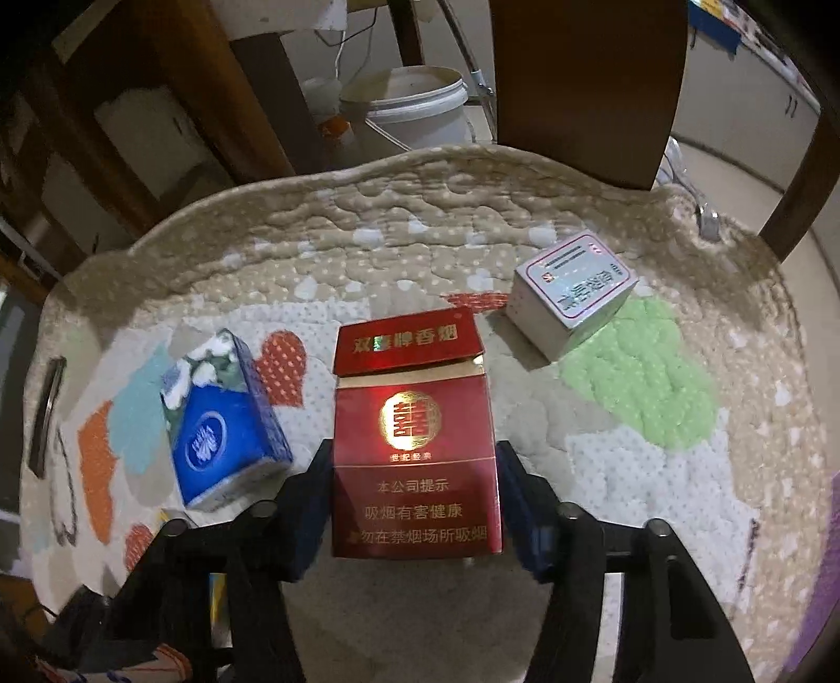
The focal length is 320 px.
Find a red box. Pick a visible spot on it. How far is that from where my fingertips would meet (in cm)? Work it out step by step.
Where the fingertips would meet: at (416, 451), depth: about 12.9 cm
Red box: at (415, 489), depth: about 9.7 cm
Forward = object depth - fingertip depth = 9.7 - 12.9 = -3.2 cm
Right of the fingertips: about -0.1 cm
Down from the fingertips: about 0.4 cm
Distance = sqrt(forward^2 + right^2 + down^2) = sqrt((-3.2)^2 + (-0.1)^2 + 0.4^2) = 3.2 cm
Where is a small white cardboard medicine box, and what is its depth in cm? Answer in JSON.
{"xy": [564, 292], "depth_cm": 11.2}
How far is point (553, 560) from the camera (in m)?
0.06
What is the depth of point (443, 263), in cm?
16.5
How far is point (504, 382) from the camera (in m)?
0.14
